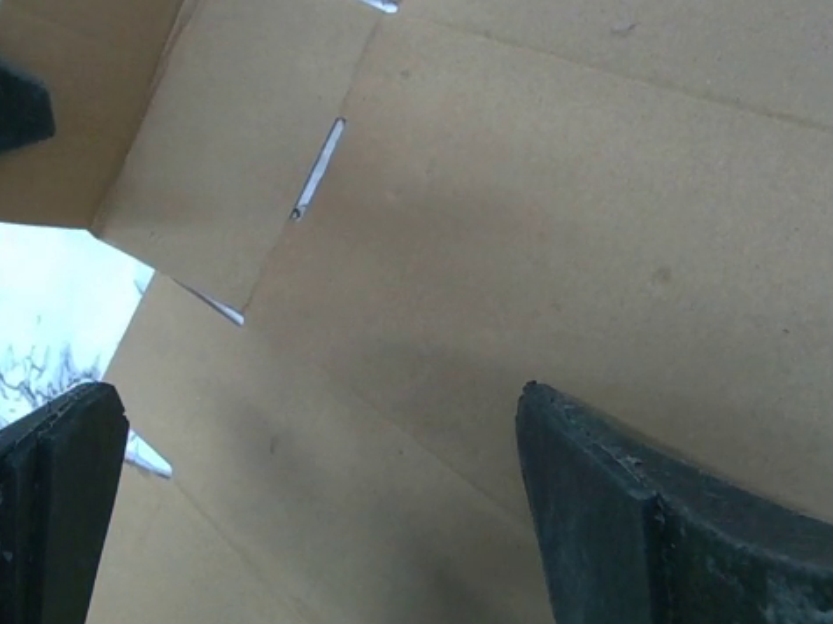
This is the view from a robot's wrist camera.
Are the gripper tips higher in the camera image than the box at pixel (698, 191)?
no

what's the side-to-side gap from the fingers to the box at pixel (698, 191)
right by 0.071 m

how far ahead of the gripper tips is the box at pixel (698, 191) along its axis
about 0.025 m

